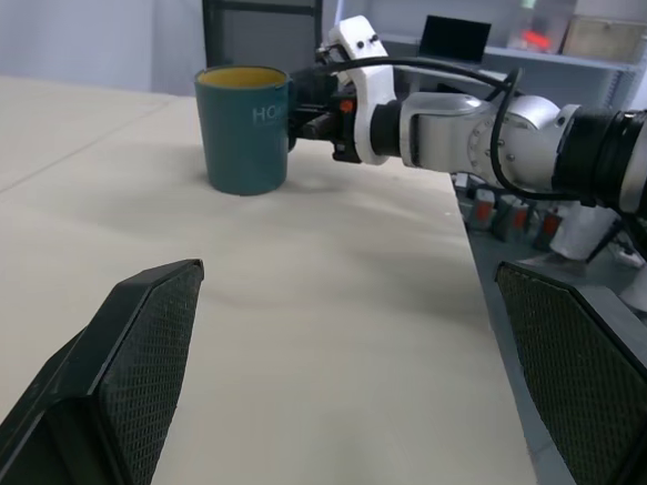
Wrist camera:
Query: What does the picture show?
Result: It shows a robot arm at a teal mug on a pale table, seen from between two dark gripper fingers.
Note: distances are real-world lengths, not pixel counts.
Query: Based on this photo, what's the distance between the spot at [163, 301] and the spot at [594, 364]?
Result: ~0.072 m
Query: Find the real distance, not the image one, between the mug at [242, 131] and the spot at [272, 150].
Result: ~0.033 m
Query: Is the spot at [359, 40] at less than 0.6 m from the camera? Return a boolean.
Result: true
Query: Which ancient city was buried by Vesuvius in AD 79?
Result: Pompeii was buried by the eruption of Vesuvius in AD 79.
Query: Depth order question: does the spot at [326, 465] come after the mug at [242, 131] going away from the camera? Return a boolean.
Result: false
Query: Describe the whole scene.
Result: A teal mug with a yellow inside stands on a pale tabletop, with a silver, white and black robot arm reaching up to it from the right. Two dark, textured gripper fingers show at the lower left and right. Behind the table are shelves holding boxes and other items.
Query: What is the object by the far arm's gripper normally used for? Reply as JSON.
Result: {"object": "mug", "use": "holding drinks"}
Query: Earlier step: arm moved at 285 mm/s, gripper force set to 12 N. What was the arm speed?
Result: 285 mm/s
